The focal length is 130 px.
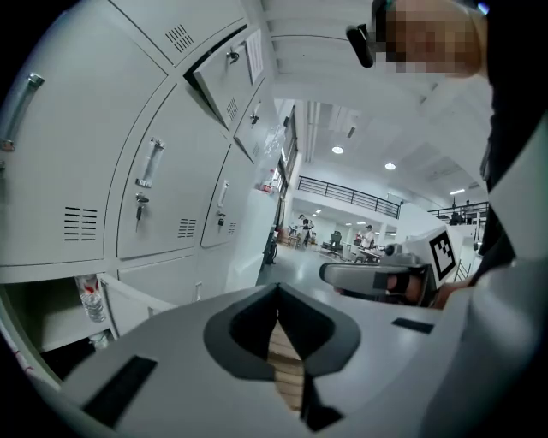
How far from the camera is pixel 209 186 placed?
42.3 cm

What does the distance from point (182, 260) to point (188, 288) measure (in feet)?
0.482

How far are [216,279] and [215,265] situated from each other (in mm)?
102

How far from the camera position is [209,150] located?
0.367 metres

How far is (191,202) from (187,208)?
0.022 meters

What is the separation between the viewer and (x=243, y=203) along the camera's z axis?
0.724 meters

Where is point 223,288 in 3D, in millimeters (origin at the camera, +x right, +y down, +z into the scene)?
(-323, 446, 737)

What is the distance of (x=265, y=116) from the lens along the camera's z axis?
628 mm

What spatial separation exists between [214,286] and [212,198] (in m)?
0.476

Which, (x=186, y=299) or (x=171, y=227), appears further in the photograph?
(x=186, y=299)

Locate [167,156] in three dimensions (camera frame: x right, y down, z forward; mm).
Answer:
(-259, -153, 241)

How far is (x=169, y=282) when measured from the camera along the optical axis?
32.9cm

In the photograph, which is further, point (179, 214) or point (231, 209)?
point (231, 209)

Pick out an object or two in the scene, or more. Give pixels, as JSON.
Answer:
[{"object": "plastic bottle", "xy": [90, 298]}]

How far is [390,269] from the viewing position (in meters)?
0.106

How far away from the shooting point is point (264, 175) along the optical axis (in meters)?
0.952

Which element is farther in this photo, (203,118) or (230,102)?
(230,102)

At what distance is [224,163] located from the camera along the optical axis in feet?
1.526
